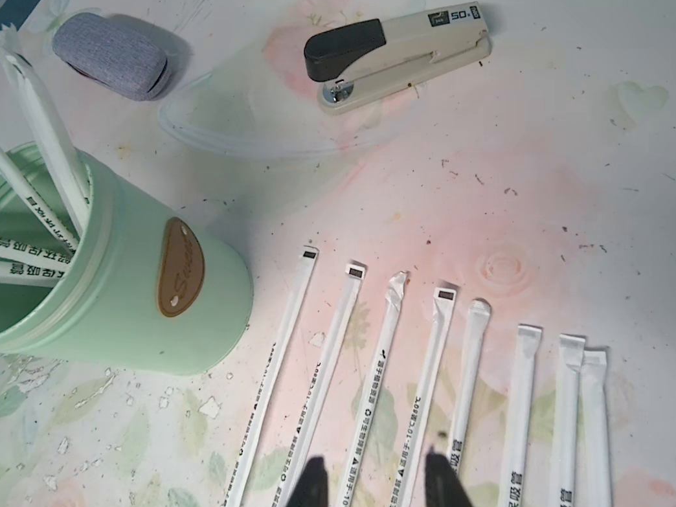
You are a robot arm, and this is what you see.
### If someone looks at a mirrored copy of this photo, which side, right or left, should they search for the grey fabric case near (110, 54)?
A) left B) right
B) right

### To keep the grey fabric case near (110, 54) in view, which half of the photo should you cover, the left or right?
A) left B) right
B) right

